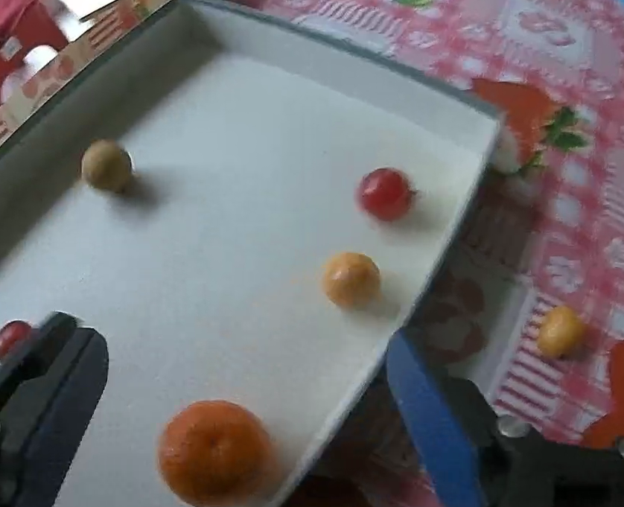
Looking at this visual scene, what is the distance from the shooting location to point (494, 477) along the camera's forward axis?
0.069 meters

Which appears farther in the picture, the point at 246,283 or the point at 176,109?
the point at 176,109

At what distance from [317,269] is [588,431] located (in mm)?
126

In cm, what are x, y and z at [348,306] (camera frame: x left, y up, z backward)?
(-1.3, -1.9, -16.2)

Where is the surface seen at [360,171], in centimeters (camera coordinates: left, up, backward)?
(-2.1, 3.4, -19.1)

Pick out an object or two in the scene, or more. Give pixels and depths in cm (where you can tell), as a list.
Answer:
- brown-green round fruit (107, 167): 17.8 cm
- large orange (214, 453): 11.9 cm
- white tray (468, 183)
- small yellow-orange fruit (351, 280): 15.3 cm

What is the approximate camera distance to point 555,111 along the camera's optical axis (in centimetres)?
21.7

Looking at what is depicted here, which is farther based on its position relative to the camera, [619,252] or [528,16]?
[528,16]

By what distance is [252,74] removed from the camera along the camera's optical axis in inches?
8.97

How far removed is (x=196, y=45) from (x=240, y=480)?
22.4 cm

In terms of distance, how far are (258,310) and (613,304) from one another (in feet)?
0.495

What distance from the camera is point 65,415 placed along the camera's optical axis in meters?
0.077

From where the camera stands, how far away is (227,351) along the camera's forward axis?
0.158 metres

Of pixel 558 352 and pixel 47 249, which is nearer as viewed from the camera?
pixel 558 352

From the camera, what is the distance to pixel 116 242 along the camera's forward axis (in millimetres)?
180

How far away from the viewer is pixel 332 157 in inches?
7.76

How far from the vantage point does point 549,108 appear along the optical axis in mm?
218

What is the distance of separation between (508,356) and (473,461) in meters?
0.101
